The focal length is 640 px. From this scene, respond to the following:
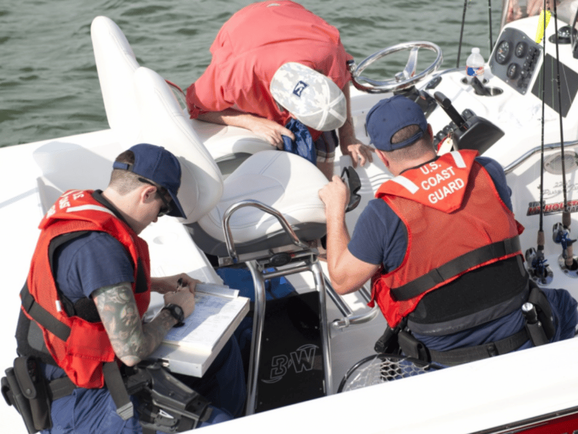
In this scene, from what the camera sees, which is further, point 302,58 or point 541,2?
point 541,2

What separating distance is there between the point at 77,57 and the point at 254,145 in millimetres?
4434

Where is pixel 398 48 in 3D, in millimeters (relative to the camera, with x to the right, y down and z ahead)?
(499, -763, 2929)

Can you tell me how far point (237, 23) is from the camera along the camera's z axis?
2.83m

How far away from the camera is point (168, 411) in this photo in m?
1.69

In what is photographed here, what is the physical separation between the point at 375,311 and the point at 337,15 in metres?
5.30

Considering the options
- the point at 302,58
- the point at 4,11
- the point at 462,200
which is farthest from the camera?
the point at 4,11

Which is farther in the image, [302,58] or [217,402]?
[302,58]

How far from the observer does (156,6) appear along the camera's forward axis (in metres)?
7.30

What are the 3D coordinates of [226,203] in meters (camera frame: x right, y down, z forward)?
(-0.23, -0.05, 2.32)

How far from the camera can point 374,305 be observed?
2287 millimetres

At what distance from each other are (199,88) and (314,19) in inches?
23.2

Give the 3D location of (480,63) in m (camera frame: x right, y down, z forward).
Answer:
(0.97, -0.77, 3.25)

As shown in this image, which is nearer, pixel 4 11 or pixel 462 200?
pixel 462 200

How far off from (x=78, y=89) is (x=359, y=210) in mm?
3988

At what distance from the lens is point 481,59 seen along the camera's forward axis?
3.27 m

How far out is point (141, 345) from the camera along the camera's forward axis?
5.43 feet

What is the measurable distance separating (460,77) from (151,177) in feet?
7.27

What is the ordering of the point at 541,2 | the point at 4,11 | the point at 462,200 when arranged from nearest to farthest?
1. the point at 462,200
2. the point at 541,2
3. the point at 4,11

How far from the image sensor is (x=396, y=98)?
1.86 m

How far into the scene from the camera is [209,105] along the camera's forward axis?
2.86 metres

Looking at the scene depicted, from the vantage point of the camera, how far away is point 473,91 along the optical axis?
3.26 m

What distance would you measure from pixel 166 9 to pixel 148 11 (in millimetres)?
202
